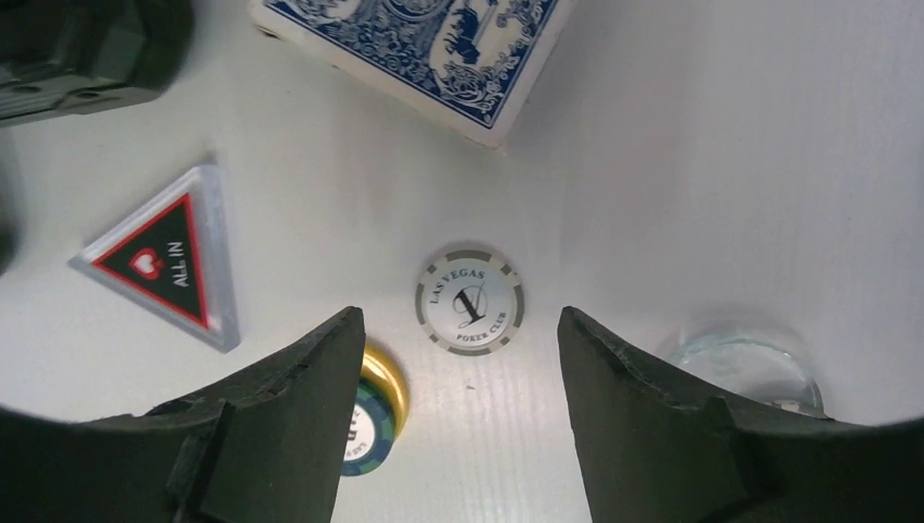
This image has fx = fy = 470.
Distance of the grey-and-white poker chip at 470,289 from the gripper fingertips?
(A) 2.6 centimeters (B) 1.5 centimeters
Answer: A
